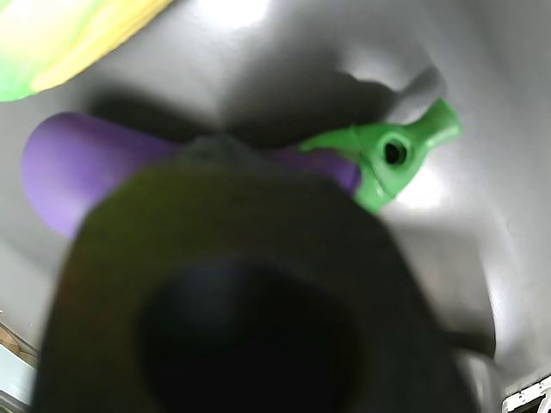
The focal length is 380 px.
distance from camera to pixel (460, 260):
0.142 m
straight-line distance pixel (464, 34) to pixel (460, 260):
0.096 m
camera depth of pixel (486, 160):
0.111 m
depth of pixel (547, 190):
0.116 m
Euclidean pixel (486, 160)–pixel (417, 197):
0.030 m
pixel (425, 212) depth (from camera):
0.127 m
